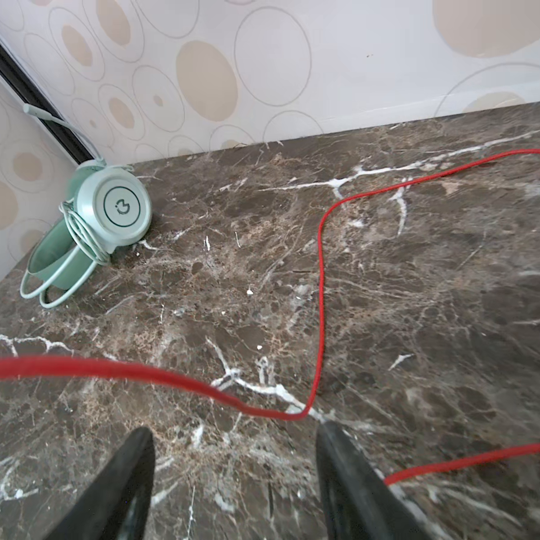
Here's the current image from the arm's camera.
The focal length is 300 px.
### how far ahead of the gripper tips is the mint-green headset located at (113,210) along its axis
33.2 cm

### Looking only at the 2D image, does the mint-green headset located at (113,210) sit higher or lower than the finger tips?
Higher

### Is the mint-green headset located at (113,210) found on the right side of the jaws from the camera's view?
No

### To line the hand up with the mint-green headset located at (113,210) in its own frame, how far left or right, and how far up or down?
Left: 15.9 cm and down: 3.3 cm

